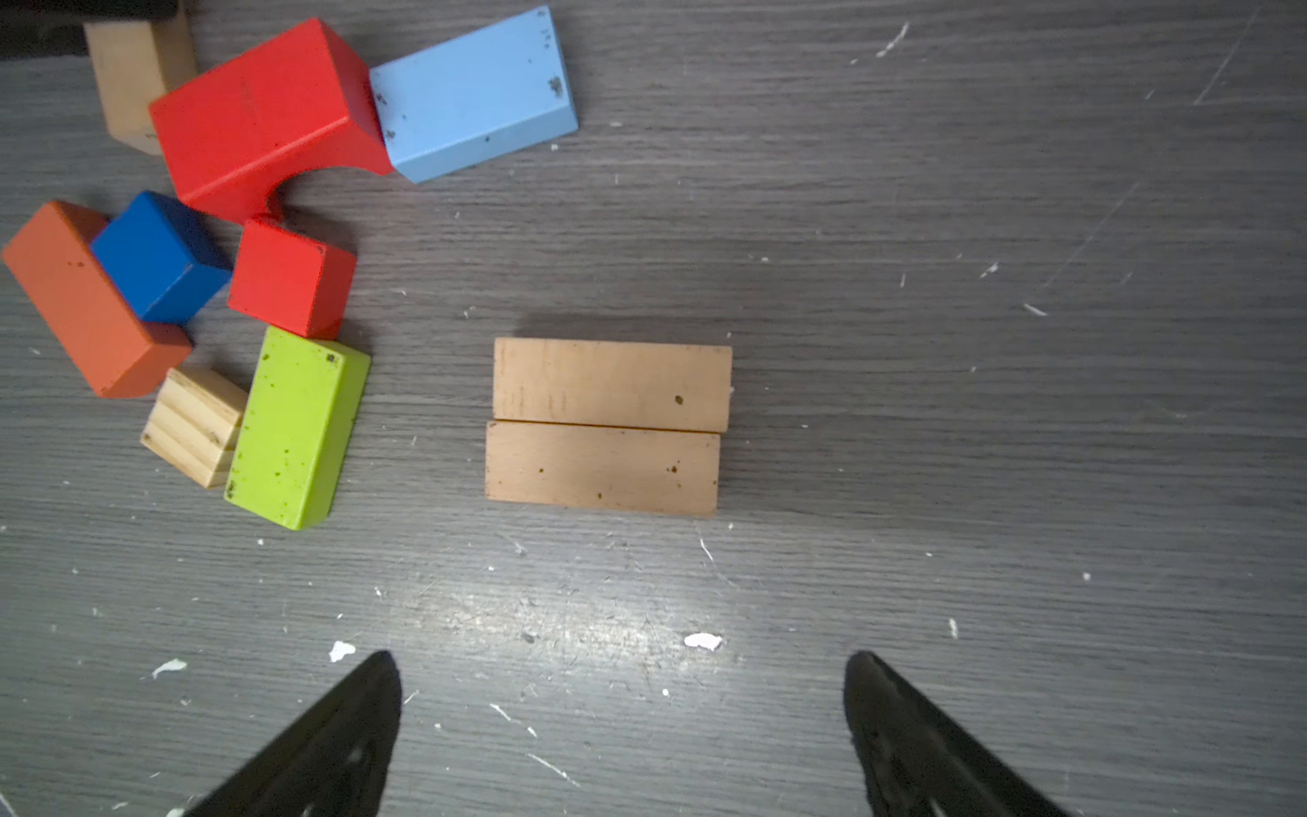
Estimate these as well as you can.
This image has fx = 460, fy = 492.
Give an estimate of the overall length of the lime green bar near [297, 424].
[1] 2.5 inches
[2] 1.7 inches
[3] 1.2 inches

[1]

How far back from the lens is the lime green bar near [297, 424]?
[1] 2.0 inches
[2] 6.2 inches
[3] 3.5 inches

[2]

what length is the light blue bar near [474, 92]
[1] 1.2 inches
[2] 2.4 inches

[2]

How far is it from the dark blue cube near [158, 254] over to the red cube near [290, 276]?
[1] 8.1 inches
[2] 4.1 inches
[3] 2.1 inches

[3]

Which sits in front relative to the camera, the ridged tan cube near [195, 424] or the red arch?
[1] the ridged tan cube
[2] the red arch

[2]

